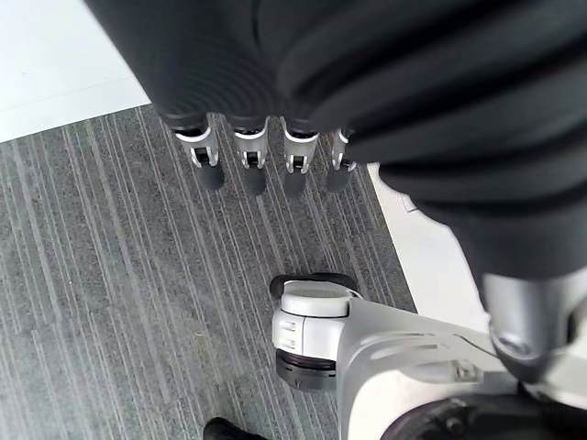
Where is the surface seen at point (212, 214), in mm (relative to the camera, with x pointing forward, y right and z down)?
(660, -204, -52)

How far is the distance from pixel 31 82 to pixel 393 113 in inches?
29.60

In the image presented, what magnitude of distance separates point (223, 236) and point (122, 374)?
1.200ft

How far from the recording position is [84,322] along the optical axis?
62.1 cm

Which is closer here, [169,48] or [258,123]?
[169,48]

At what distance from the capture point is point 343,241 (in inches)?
26.82

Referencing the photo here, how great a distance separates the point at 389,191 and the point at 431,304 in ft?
0.836

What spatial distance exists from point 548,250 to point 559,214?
0.011 meters

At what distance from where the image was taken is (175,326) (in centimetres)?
63.7

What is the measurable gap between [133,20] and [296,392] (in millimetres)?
708

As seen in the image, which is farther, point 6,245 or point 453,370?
point 6,245

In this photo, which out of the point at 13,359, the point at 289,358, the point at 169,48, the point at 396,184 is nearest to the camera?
the point at 169,48

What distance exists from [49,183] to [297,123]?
77.0cm

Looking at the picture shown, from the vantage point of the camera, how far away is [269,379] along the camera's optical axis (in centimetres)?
64.4

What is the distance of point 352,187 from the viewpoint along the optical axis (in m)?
0.694

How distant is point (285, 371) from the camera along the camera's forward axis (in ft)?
0.924

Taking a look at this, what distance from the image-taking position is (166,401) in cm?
62.5

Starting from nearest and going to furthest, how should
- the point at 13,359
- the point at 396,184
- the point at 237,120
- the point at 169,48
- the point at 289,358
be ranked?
the point at 169,48 → the point at 396,184 → the point at 237,120 → the point at 289,358 → the point at 13,359

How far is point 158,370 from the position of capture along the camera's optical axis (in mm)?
628

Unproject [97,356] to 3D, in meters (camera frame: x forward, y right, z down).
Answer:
(0.619, -0.438, 0.256)

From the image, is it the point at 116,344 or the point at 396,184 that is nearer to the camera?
the point at 396,184

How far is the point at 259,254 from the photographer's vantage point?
0.662 meters

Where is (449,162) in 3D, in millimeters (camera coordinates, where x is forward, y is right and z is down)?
(66, 34, -17)
